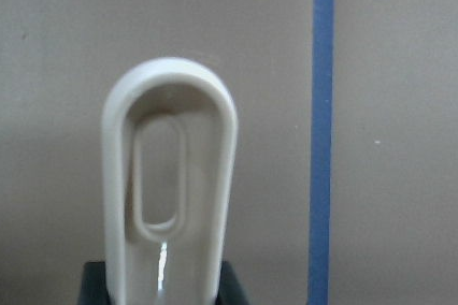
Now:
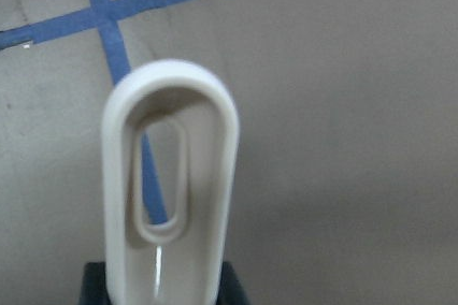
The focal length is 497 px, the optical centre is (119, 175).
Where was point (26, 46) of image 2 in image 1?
out of view
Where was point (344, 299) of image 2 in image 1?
out of view
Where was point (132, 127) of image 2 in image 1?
moved
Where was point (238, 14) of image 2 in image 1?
out of view
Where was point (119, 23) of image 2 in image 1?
out of view
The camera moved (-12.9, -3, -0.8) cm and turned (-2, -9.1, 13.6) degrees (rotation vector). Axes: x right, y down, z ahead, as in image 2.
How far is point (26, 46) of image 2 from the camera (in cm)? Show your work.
In image 1: out of view, so can't triangulate
Depth by eye: about 24.4 cm
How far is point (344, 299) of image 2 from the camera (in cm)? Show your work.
In image 1: out of view, so can't triangulate
Depth by eye: about 23.6 cm
